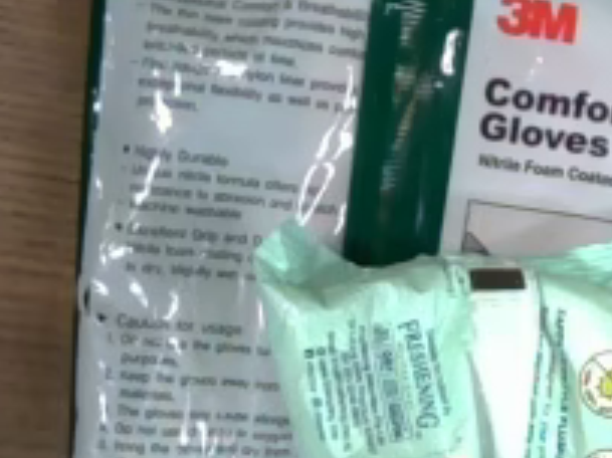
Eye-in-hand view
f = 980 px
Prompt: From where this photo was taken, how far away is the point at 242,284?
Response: Depth: 20.0 centimeters.

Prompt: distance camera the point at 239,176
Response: Somewhere near 20.1 centimeters.

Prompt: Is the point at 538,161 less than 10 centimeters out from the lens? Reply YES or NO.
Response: NO.

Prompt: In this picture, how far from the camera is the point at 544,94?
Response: The depth is 19.8 centimeters.

